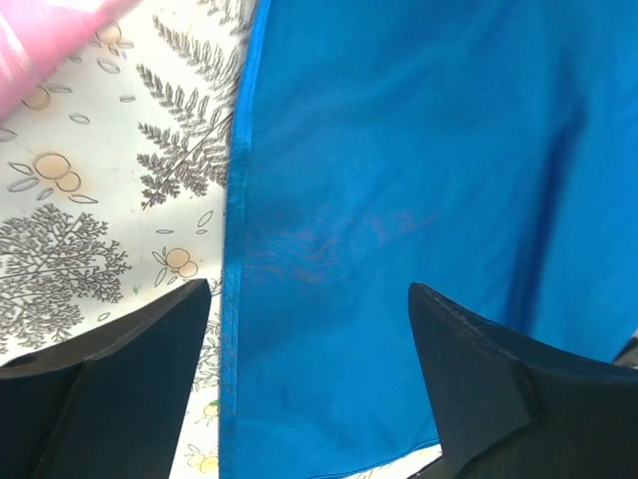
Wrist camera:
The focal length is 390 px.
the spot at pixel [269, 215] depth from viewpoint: 187 mm
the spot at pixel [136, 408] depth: 88 mm
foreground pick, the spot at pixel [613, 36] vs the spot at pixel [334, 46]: the spot at pixel [334, 46]
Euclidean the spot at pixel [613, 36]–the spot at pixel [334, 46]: 187 mm
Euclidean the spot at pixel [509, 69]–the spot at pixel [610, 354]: 347 mm
